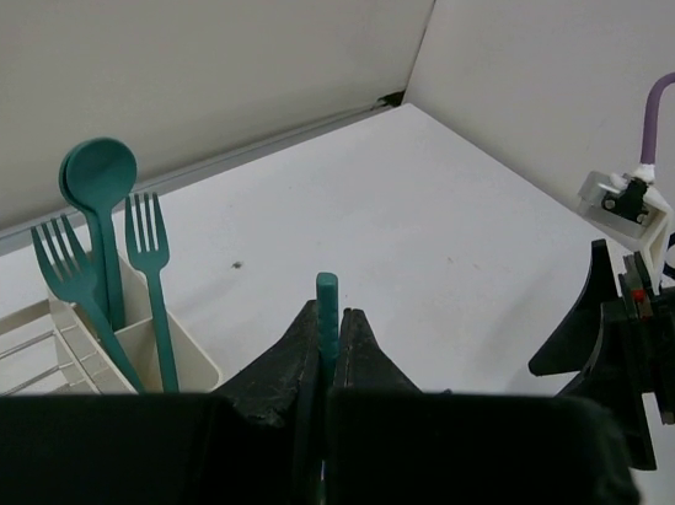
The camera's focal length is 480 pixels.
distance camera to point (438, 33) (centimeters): 84.8
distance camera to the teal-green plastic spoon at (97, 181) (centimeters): 29.8
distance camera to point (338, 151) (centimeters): 76.2
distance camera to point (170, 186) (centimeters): 63.7
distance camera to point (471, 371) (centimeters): 52.4
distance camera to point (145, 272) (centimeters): 28.5
